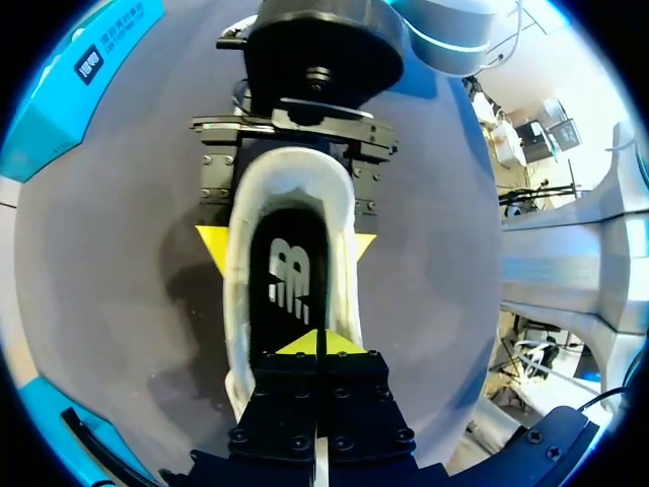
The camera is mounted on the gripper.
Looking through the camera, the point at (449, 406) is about 9.2 inches away.
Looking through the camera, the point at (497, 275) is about 10.2 inches away.
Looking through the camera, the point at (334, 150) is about 7.8 inches away.
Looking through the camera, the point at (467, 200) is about 9.5 inches away.
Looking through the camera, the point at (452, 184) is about 9.3 inches away.
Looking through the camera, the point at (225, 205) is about 4.5 inches away.
